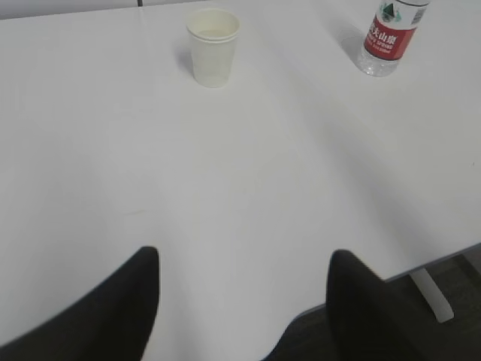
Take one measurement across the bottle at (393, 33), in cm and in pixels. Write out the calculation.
Real size ≈ 5.8 cm
Opposite edges: (372, 23), (409, 42)
Size in pixels = √((409 − 372)² + (42 − 23)²) = 42 px
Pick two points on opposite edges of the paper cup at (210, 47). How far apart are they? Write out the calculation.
Real size ≈ 5.8 cm
Opposite edges: (190, 43), (233, 52)
Size in pixels = √((233 − 190)² + (52 − 43)²) = 44 px
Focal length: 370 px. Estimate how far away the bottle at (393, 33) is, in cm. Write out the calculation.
Depth = focal length × real size / size in pixels = 370 × 5.8 / 42 = 51.1 cm
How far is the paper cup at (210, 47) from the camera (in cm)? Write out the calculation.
Depth = focal length × real size / size in pixels = 370 × 5.8 / 44 = 48.8 cm
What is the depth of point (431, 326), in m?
0.08
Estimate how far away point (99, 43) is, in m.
0.57
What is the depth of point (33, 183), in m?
0.40
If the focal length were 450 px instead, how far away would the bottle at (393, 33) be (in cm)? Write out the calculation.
Depth = focal length × real size / size in pixels = 450 × 5.8 / 42 = 62.1 cm
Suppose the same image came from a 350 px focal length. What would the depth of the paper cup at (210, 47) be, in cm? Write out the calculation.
Depth = focal length × real size / size in pixels = 350 × 5.8 / 44 = 46.1 cm
